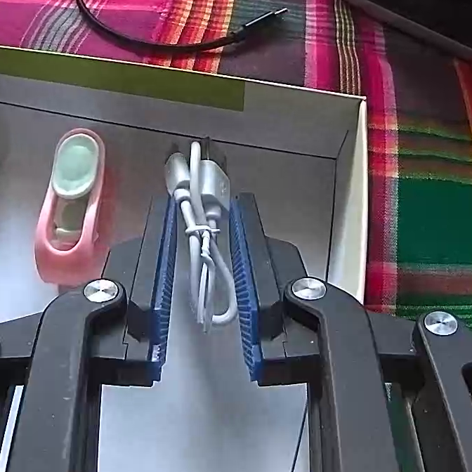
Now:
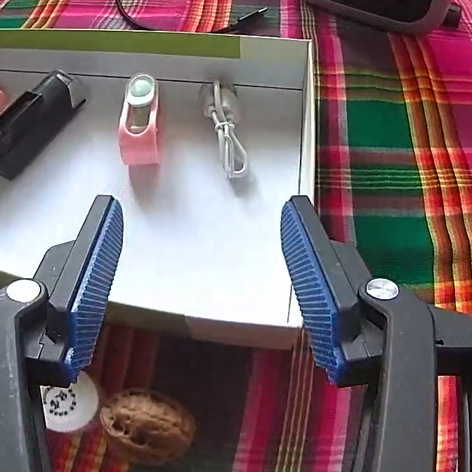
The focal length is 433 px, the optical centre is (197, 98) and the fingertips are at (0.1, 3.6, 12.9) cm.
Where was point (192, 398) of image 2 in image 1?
out of view
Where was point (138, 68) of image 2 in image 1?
[84, 109]
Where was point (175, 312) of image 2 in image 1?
out of view
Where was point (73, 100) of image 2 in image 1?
out of view
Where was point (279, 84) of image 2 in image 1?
[300, 149]
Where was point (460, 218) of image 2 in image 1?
out of view
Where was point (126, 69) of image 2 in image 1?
[69, 106]
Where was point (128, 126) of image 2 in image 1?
[52, 228]
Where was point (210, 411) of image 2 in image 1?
out of view
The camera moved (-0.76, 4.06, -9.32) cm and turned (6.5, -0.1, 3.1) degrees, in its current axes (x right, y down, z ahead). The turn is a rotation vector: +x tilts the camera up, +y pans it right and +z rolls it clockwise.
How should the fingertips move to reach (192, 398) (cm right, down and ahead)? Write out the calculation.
In image 1: out of view, so can't triangulate
Depth ≈ 13.3 cm
Right of the camera ≈ -0.2 cm
Down from the camera ≈ 11.2 cm
Offset = (right, down, depth) - fingertips = (-0.2, 11.2, 13.3) - (0.1, 3.6, 12.9) = (-0.3, 7.6, 0.4) cm
Between the fingers? no
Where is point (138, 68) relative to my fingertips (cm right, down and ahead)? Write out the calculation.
In image 1: (84, 109)
Lens distortion: small
With the camera's turn undone = (84, 109) rotated by (-6.5, 0.1, -3.1) degrees = (86, 165)
Disparity in y = 165 - 68 = 97 px
Pixels from centre = 165 - 98 = 67 px
Depth = (focal length * move down - pixels from centre * move ahead) / disparity = (433 * 4.06 - 67 * (-9.32)) / 97 = (1757.98 - (-624.44)) / 97 = 2382.42 / 97 = 24.6 cm
Right of the camera = (x - centre x) * depth / focal length = (138 - 197) * 24.6 / 433 = -3.4 cm
Down from the camera = (y - centre y) * depth / focal length = (68 - 98) * 24.6 / 433 = -1.7 cm
Offset = (right, down, depth) - fingertips = (-3.4, -1.7, 24.6) - (0.1, 3.6, 12.9) = (-3.5, -5.3, 11.7) cm
Between the fingers? no
